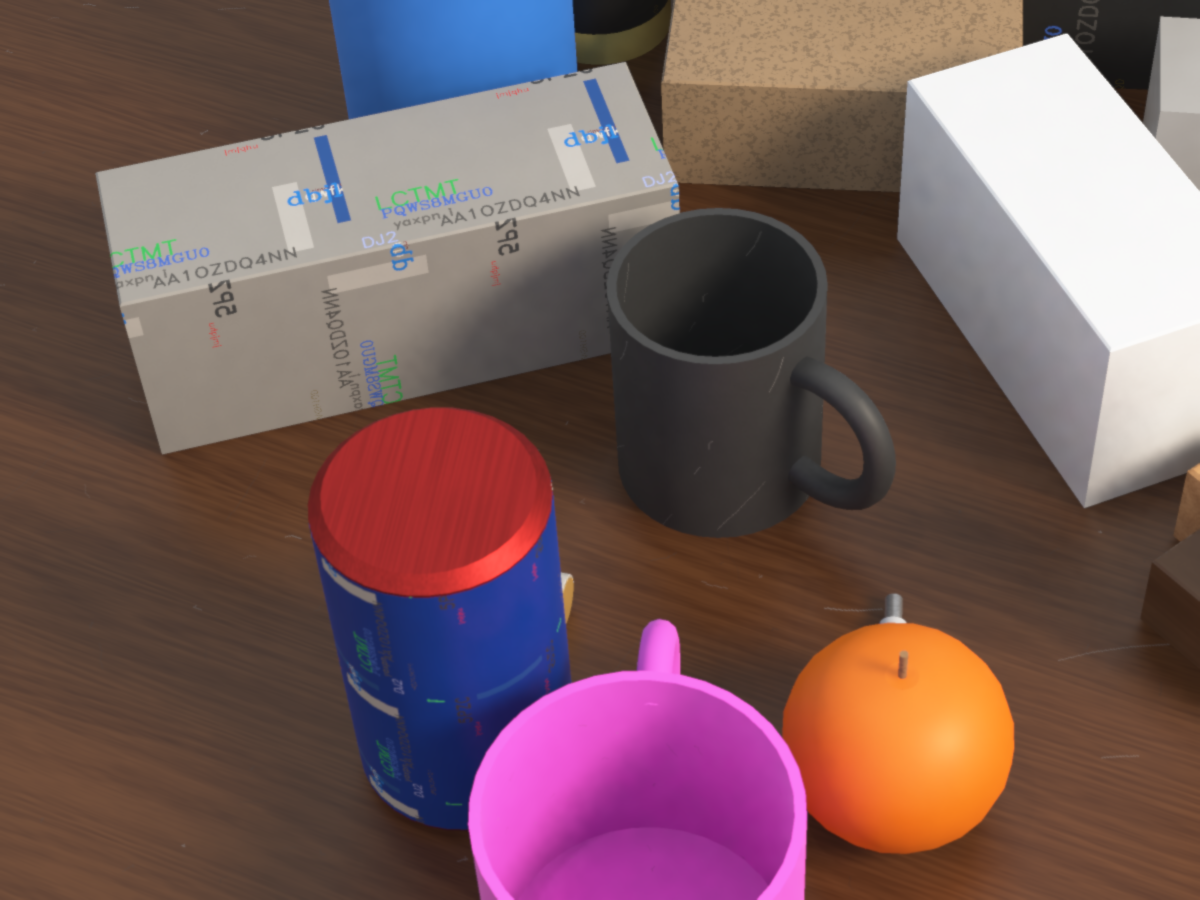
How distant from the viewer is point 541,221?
770 mm

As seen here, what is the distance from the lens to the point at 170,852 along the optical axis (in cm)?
70.0

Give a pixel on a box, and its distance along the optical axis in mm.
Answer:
(380,253), 762 mm

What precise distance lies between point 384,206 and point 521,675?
195mm

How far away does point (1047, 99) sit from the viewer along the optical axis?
2.590 ft

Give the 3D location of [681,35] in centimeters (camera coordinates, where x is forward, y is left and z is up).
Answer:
(86.2, -3.0, 15.2)

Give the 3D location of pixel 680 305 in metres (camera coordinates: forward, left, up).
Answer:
(0.777, -0.027, 0.048)

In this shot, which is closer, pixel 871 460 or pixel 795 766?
pixel 795 766

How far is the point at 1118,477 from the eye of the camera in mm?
764

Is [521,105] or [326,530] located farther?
[521,105]

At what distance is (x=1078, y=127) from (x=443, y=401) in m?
0.23

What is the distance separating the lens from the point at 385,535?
2.029ft

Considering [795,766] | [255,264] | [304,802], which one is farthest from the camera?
[255,264]

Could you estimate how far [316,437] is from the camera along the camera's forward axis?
2.647ft

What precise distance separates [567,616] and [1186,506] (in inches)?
7.85

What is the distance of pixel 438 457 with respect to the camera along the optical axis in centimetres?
63.6

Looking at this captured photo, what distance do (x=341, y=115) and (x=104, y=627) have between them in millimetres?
254

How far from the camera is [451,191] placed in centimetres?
77.7
